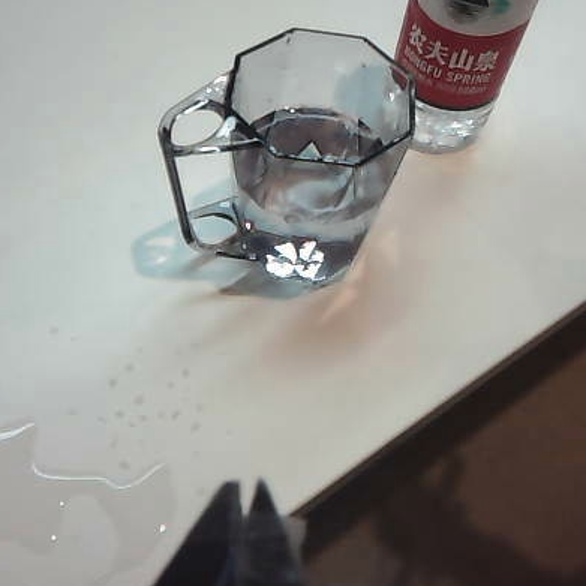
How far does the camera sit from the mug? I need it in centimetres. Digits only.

33.2

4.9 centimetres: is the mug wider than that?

yes

